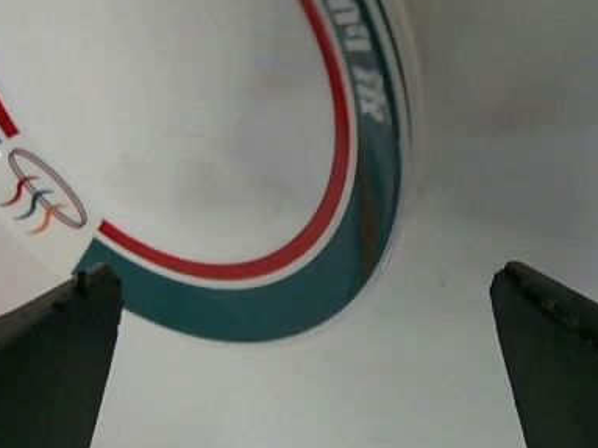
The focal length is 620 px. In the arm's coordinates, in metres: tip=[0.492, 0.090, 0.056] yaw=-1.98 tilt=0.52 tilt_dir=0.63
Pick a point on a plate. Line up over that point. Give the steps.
Plate: at (145, 25)
Where the gripper would land: (372, 180)
Error right in the picture ≈ -0.087 m
Error up in the picture ≈ 0.031 m
Picture right, in the arm's axes = (cos(yaw), sin(yaw)) = (cos(-1.98), sin(-1.98)) = (-0.398, -0.917)
Picture up, in the arm's axes = (-sin(yaw), cos(yaw)) = (0.917, -0.398)
Move = error right × picture right + error up × picture up = -0.087 × (-0.398, -0.917) + 0.031 × (0.917, -0.398) = (0.063, 0.067) m
Goal = tip + move = (0.492, 0.090) + (0.063, 0.067) = (0.555, 0.157) m
Length of the move = √(0.063² + 0.067²) = 0.092 m
Lined up before the move (within 0.02 m)? 0.092 ≥ 0.02, so no
